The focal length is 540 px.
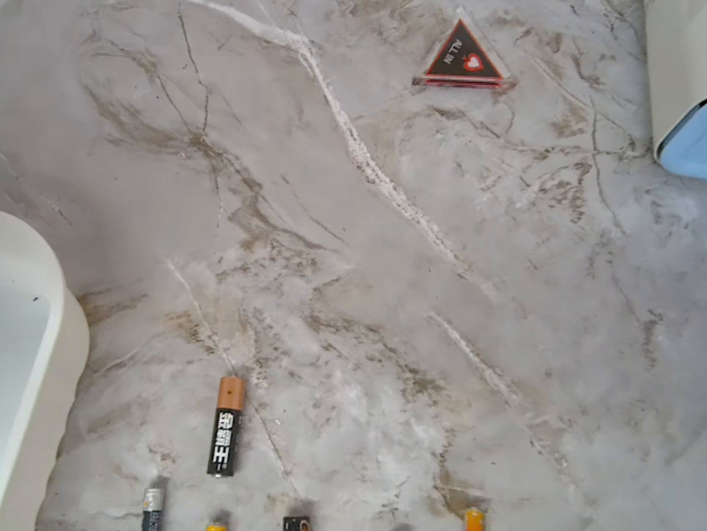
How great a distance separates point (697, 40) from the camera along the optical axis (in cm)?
33.1

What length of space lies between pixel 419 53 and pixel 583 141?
0.12 m

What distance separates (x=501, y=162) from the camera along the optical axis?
36.4cm

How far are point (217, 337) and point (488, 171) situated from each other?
0.20m

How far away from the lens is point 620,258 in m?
0.34

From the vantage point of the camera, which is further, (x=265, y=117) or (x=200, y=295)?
(x=265, y=117)

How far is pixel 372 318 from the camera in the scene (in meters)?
0.32

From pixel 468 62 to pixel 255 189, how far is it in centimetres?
17.2

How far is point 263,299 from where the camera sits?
316 millimetres

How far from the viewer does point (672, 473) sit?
0.30m

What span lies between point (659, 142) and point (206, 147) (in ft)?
0.93

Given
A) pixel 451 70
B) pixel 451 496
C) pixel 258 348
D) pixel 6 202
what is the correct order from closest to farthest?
pixel 451 496 < pixel 258 348 < pixel 6 202 < pixel 451 70

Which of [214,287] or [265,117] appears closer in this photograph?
[214,287]

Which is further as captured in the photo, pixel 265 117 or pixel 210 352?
pixel 265 117

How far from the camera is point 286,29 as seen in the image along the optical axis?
392mm

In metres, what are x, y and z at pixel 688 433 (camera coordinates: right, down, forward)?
(0.191, 0.090, 0.305)

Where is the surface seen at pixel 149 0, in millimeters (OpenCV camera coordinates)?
(-143, -170, 393)

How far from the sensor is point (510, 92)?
38.6 cm

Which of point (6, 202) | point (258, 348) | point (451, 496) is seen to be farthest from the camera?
point (6, 202)

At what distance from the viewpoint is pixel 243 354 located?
30.3cm

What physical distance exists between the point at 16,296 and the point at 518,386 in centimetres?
29.0

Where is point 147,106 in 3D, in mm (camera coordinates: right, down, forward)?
(-134, -94, 360)

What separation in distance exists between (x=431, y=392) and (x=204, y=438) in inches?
5.04
